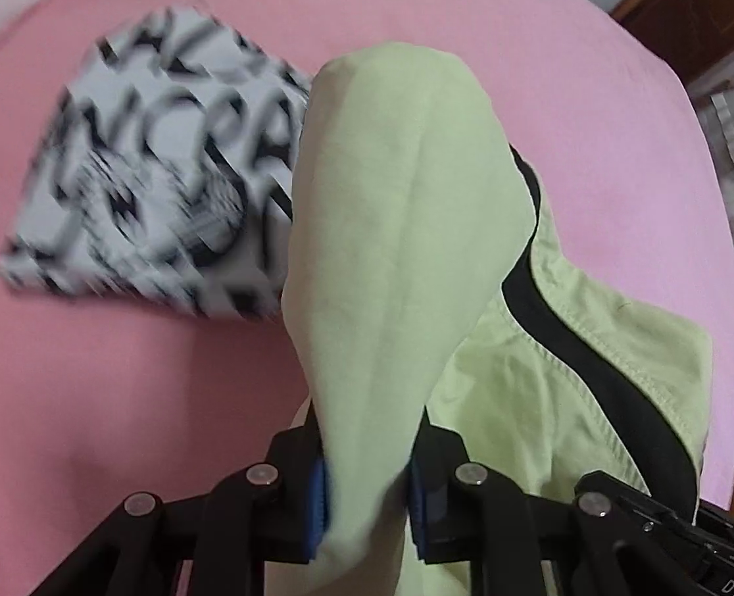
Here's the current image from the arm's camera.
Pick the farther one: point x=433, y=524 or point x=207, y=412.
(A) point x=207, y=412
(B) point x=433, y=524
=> A
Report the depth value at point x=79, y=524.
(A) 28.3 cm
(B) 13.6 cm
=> A
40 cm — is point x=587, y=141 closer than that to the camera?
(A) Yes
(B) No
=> B
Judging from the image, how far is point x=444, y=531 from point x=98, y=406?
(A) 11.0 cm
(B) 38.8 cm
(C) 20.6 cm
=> B
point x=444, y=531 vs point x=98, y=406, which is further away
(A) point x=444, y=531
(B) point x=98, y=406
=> B
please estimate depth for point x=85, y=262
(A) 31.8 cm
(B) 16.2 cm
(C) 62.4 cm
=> A
